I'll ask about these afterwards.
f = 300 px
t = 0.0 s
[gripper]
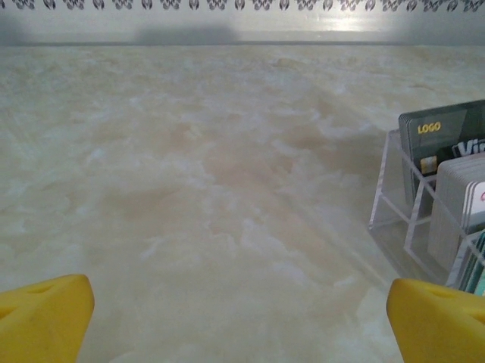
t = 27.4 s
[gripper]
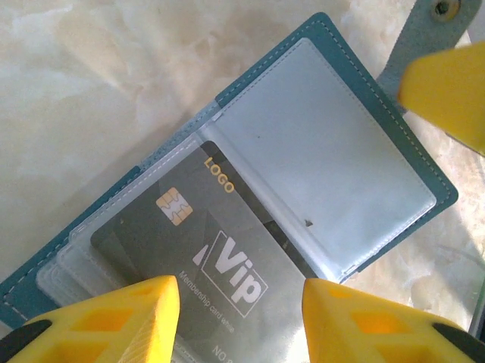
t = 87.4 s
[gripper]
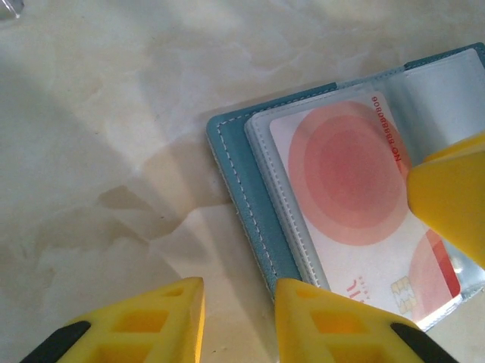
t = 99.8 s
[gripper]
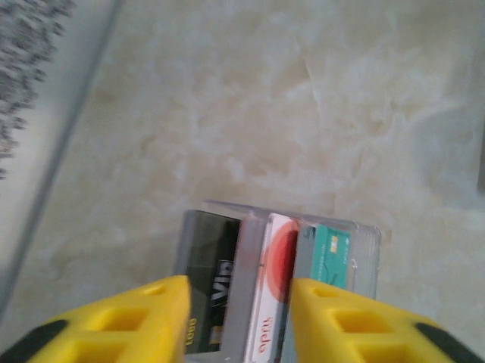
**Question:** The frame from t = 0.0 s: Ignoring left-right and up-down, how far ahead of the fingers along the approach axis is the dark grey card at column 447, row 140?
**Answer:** about 9.1 cm

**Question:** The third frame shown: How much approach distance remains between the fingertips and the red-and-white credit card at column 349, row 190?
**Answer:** about 2.6 cm

